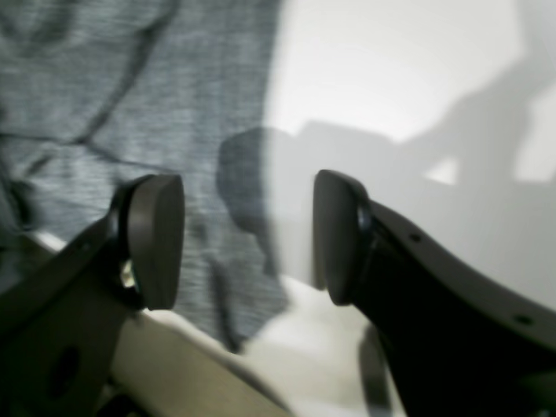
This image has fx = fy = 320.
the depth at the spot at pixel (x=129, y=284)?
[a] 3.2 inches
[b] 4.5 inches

a

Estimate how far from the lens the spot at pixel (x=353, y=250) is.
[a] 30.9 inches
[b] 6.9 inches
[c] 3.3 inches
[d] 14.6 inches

c

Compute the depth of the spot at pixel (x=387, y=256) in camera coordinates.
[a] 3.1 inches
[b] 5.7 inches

a

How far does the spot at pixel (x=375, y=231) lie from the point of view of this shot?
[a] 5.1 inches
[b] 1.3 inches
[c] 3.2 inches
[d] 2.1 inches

c

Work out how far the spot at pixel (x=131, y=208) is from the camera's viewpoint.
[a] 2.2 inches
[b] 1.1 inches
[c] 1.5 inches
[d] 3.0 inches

d

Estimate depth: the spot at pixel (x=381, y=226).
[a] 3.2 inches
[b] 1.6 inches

a

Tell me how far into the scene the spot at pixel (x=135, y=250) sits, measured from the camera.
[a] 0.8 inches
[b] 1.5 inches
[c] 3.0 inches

c

